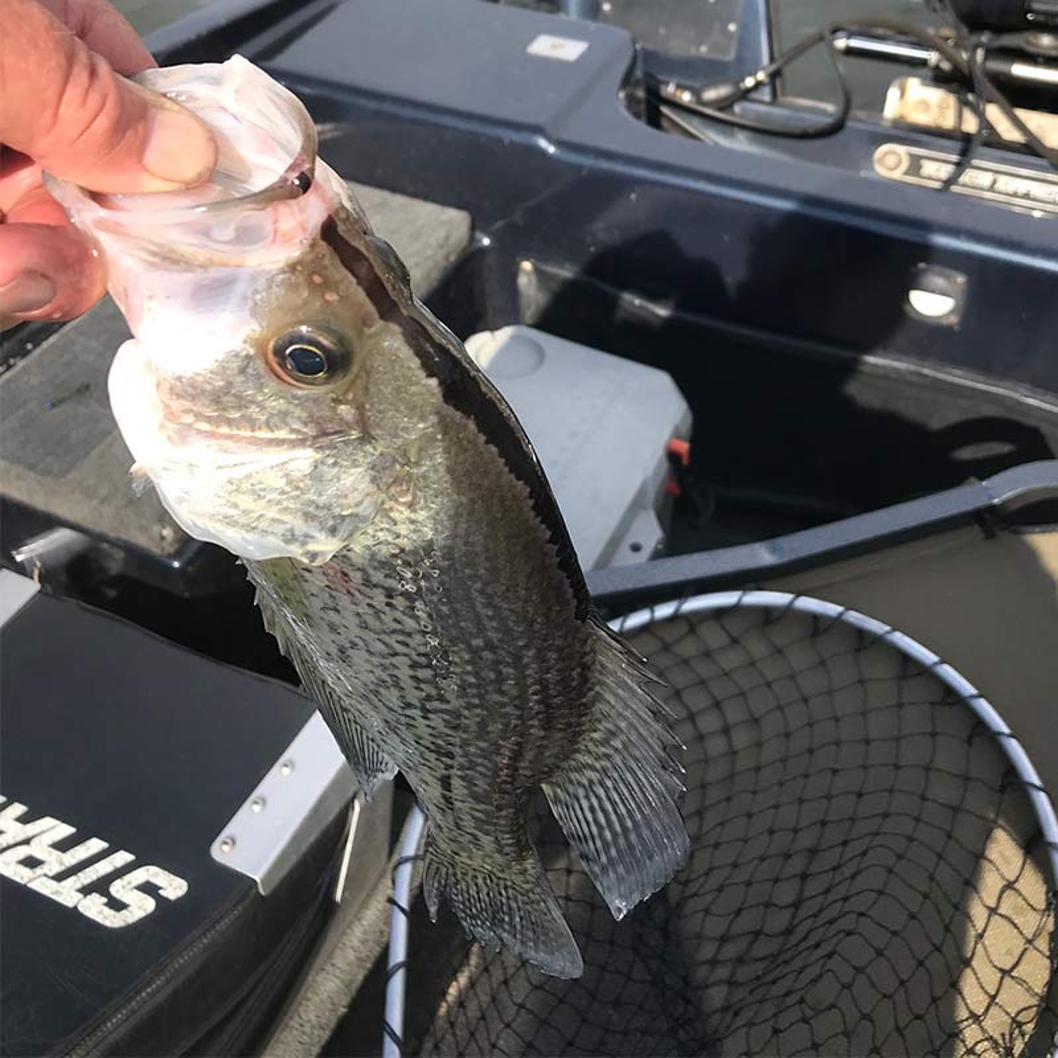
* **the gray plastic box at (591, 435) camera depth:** 131.2 cm
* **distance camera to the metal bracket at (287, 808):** 96.8 cm
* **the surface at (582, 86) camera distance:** 145.4 cm
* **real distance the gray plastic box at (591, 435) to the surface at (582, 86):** 36.4 cm
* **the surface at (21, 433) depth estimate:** 119.5 cm
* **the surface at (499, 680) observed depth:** 80.2 cm
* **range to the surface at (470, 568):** 75.7 cm
